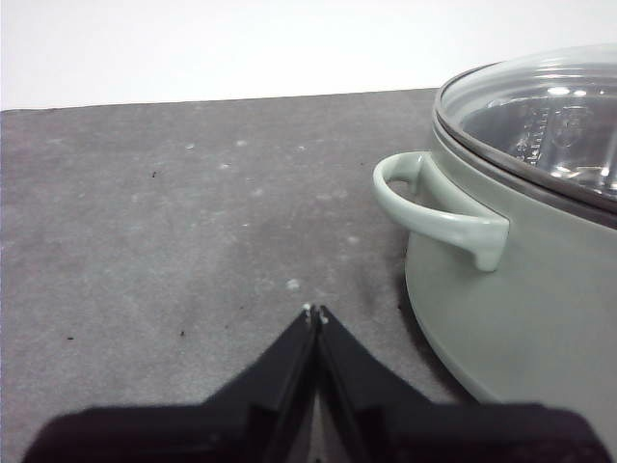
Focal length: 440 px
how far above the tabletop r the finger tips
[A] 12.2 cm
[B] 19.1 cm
[A] 12.2 cm

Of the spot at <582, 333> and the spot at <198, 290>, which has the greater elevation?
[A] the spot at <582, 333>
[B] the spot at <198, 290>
[A] the spot at <582, 333>

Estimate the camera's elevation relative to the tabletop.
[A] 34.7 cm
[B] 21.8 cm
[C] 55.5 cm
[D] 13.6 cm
[B] 21.8 cm

